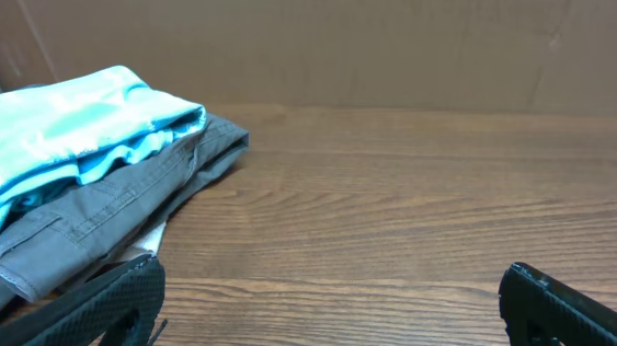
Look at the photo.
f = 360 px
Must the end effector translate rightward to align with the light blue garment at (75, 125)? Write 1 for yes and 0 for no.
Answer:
0
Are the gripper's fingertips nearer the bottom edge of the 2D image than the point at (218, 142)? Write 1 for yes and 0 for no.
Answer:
1
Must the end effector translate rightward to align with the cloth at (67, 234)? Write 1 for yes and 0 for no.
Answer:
0
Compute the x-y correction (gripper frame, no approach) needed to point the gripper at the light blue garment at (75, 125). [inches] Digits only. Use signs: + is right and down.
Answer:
(-9.2, 1.8)
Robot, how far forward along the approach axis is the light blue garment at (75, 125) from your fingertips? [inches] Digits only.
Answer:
8.8
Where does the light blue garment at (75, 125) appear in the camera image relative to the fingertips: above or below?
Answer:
above
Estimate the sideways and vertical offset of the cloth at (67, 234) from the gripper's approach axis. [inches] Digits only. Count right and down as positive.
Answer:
(-7.4, 3.6)
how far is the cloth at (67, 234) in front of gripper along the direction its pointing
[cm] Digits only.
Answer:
12.5
